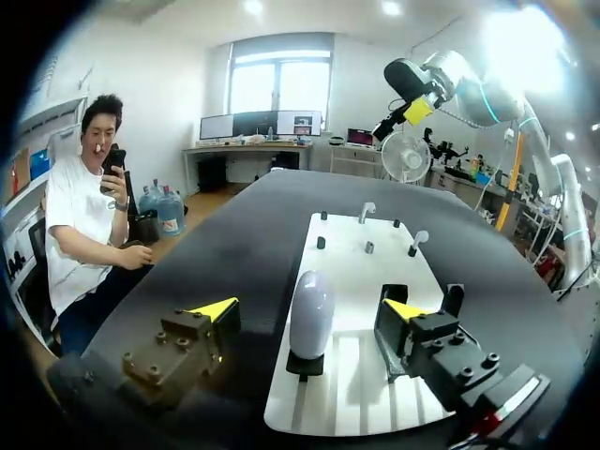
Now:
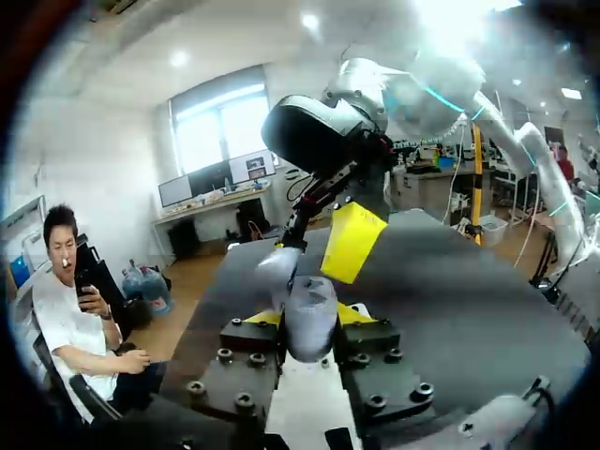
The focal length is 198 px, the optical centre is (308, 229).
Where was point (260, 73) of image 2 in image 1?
[329, 41]
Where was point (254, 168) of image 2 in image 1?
[301, 125]
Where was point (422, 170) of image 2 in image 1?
[460, 174]
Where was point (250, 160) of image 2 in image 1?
[299, 117]
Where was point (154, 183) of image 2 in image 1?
[197, 115]
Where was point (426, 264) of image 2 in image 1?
[454, 222]
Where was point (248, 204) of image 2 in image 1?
[286, 157]
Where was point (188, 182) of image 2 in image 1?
[232, 121]
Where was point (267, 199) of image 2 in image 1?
[306, 156]
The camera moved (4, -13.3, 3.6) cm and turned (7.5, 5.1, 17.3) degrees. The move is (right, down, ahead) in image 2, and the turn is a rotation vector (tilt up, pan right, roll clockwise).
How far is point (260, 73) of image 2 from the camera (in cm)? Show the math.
Same point in image 1: (329, 41)
Lens distortion: too large to triangulate
Depth by eye ≈ 212.8 cm
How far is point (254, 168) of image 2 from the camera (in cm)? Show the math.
Same point in image 1: (301, 125)
Lens distortion: too large to triangulate
Depth by eye ≈ 231.4 cm
